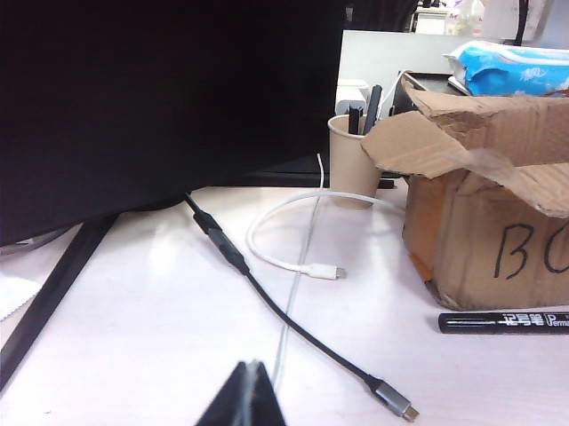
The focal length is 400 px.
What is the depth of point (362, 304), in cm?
33.0
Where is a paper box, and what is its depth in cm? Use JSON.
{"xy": [486, 159], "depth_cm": 25.7}
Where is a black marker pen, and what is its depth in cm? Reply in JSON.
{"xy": [481, 323], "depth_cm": 30.3}
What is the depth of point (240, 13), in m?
0.336
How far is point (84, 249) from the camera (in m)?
0.369
